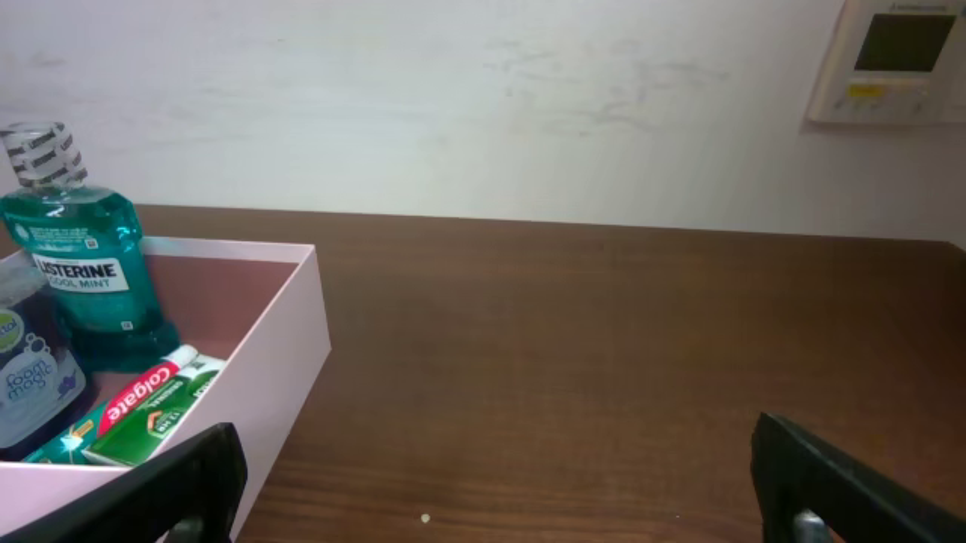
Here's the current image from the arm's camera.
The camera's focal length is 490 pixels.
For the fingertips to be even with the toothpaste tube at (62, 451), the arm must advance 12.9 cm.
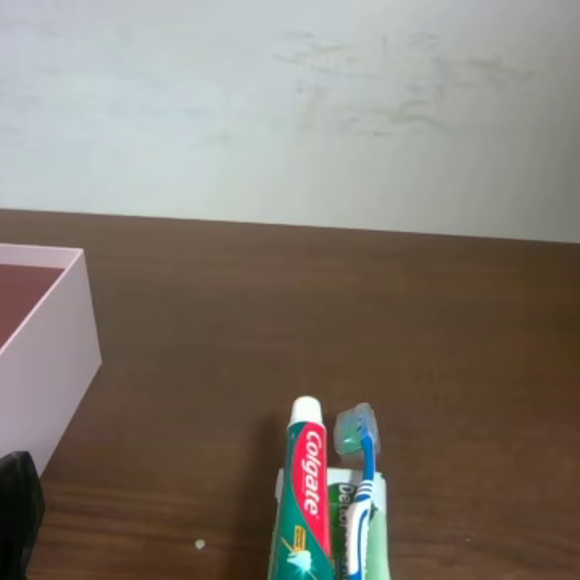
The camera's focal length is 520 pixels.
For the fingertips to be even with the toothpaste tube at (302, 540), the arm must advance 8.3 cm.
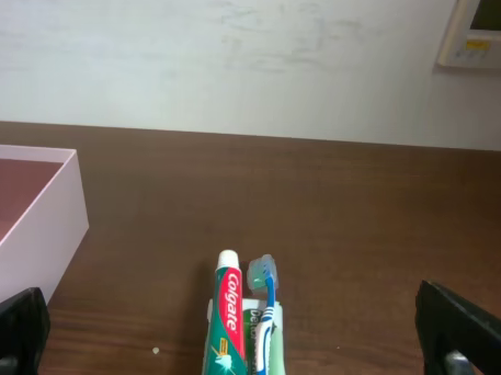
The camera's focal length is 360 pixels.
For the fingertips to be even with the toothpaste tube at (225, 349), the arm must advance 8.2 cm.
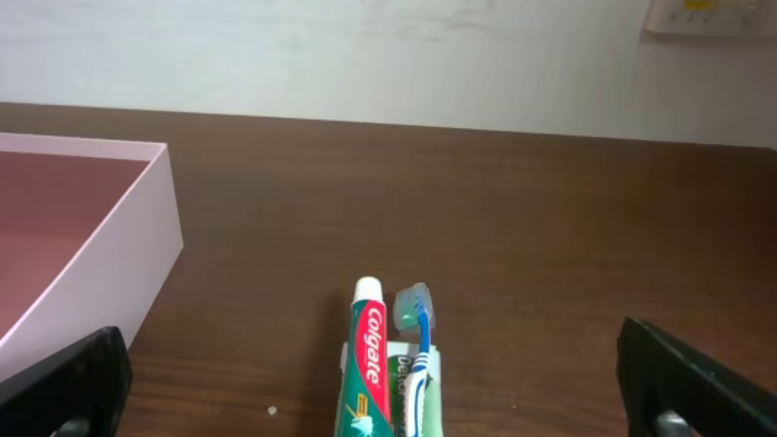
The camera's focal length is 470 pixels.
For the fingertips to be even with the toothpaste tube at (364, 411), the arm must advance 8.0 cm.
